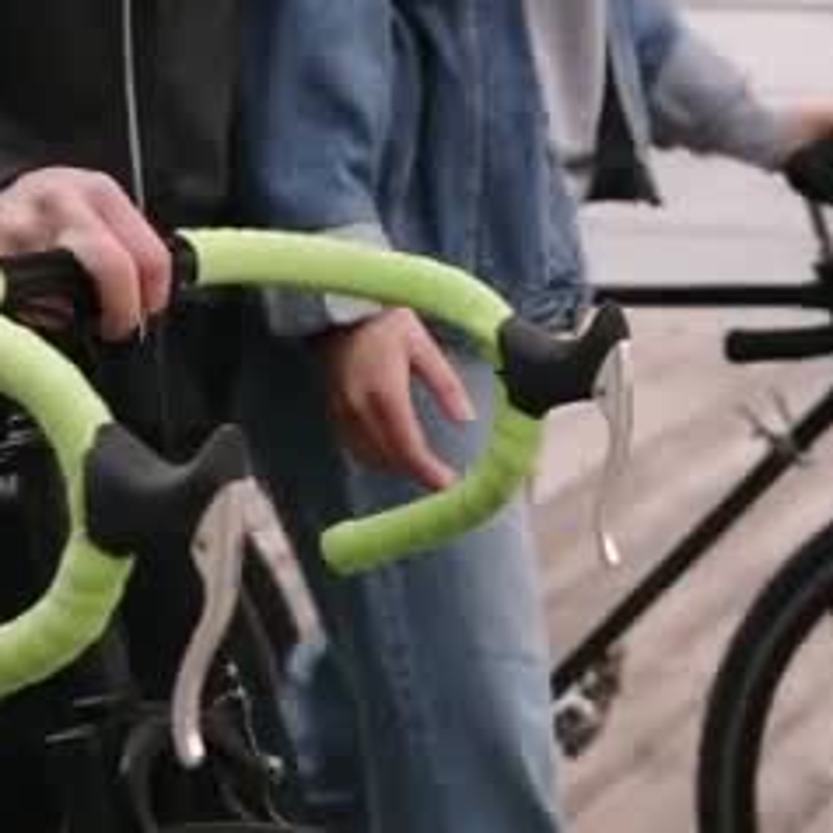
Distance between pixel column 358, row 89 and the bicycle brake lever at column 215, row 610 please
0.51m

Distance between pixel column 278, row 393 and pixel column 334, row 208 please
0.17m

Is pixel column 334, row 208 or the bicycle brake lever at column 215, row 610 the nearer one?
the bicycle brake lever at column 215, row 610

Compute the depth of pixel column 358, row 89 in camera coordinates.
2.03m

